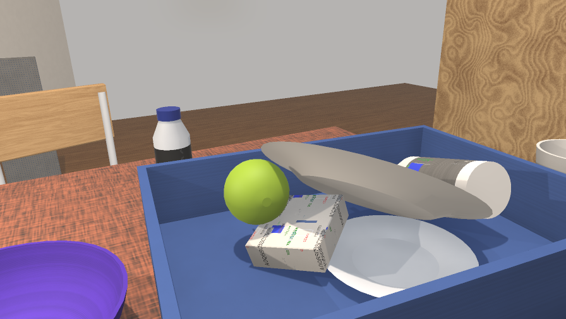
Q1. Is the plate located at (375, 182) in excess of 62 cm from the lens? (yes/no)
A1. No.

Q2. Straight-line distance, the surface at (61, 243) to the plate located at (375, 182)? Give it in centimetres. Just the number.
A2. 26.8

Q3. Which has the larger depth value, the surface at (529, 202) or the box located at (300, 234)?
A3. surface at (529, 202)

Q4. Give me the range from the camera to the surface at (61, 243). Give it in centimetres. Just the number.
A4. 33.7

